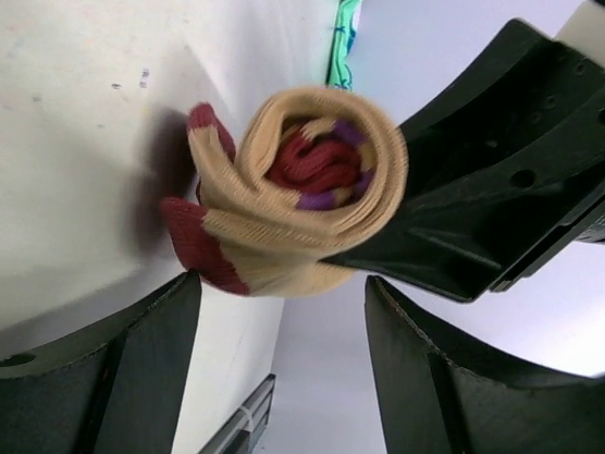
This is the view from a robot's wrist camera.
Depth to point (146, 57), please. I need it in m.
Approximately 0.134 m
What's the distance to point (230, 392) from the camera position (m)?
Approximately 0.352 m
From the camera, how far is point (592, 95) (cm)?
Approximately 15.9 cm
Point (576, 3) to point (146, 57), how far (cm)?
Approximately 74.4 cm
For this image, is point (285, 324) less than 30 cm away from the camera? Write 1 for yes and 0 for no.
0
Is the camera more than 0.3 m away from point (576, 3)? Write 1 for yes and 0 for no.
1
